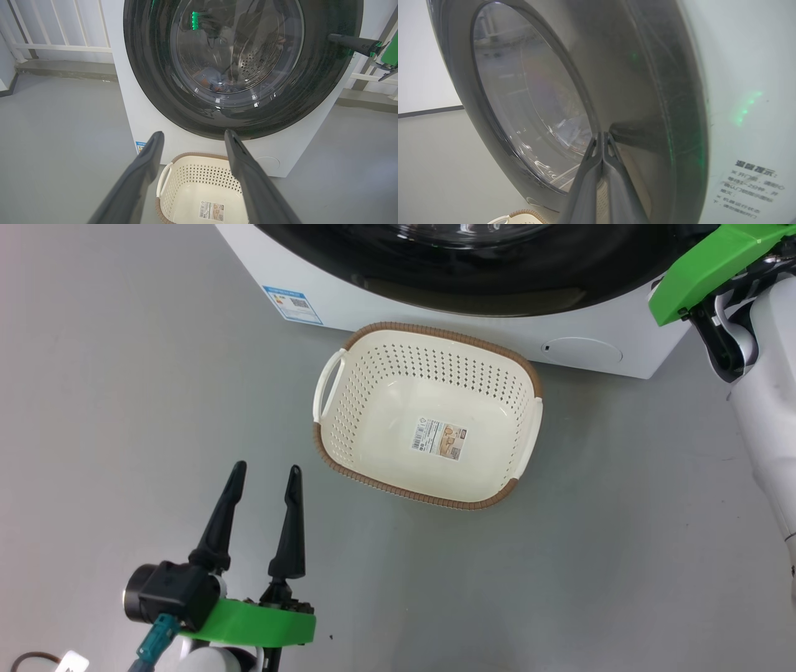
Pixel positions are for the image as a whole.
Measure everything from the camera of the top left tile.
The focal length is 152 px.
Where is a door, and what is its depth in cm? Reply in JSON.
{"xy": [149, 78], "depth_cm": 35.5}
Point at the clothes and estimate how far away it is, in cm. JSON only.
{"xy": [214, 82], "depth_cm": 40.1}
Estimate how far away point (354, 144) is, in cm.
76.0
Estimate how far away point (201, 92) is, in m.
0.413
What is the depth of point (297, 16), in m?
0.288
